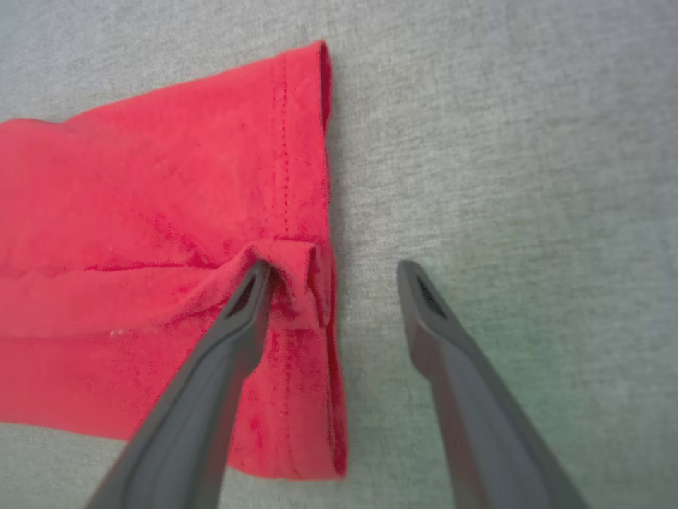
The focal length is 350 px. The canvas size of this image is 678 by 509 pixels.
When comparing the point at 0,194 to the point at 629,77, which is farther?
the point at 0,194

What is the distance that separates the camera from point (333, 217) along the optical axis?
0.116 meters

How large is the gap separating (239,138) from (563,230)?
0.351ft

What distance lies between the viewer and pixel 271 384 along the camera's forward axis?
0.116 meters

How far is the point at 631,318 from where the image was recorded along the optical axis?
0.303 ft

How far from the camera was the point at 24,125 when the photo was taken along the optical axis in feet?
0.497

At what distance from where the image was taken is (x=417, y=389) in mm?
107

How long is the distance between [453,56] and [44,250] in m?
0.181

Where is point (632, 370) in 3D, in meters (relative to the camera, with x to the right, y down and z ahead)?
(0.078, 0.031, 0.092)

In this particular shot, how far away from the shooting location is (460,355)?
2.90 inches

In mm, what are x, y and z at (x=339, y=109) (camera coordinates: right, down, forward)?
(0, -49, 117)

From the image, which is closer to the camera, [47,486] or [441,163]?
[441,163]

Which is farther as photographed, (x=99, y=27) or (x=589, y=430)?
(x=99, y=27)

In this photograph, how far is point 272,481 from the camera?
12.0 centimetres

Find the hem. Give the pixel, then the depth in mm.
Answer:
(295, 262), 104 mm

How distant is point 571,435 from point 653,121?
0.089 metres

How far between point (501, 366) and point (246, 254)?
0.278ft

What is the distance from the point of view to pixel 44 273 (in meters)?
0.144
